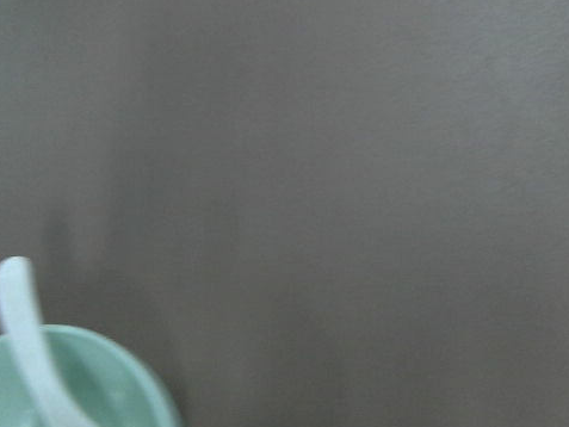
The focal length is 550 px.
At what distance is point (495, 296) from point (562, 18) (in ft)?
0.523

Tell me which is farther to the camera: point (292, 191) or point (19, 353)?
point (292, 191)

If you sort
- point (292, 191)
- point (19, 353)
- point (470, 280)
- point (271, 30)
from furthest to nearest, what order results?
point (271, 30)
point (292, 191)
point (470, 280)
point (19, 353)

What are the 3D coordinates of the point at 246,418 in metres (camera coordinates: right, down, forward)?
(-0.019, 0.104, 0.284)

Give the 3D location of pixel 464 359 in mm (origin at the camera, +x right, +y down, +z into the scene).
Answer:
(88, 71, 273)

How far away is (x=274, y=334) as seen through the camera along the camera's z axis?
0.292m

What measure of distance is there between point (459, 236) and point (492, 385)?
0.073m

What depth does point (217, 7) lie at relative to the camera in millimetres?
346

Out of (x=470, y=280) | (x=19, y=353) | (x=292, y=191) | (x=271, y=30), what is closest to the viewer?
(x=19, y=353)

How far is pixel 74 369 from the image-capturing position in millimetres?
285

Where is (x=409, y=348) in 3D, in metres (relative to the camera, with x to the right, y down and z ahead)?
(0.062, 0.067, 0.278)

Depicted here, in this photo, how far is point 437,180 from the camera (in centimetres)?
29.5

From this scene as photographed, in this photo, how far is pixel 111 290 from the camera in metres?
0.315

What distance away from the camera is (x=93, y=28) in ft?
1.184

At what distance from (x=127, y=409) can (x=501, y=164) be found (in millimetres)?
230

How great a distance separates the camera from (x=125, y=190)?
1.076ft

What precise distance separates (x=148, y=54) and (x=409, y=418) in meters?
0.260

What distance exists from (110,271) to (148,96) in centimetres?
11.0

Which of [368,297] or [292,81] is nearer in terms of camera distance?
[368,297]

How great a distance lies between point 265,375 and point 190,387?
0.041m

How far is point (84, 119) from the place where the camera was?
345mm

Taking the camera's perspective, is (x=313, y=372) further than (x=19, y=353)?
Yes

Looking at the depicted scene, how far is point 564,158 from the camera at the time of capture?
0.938 ft
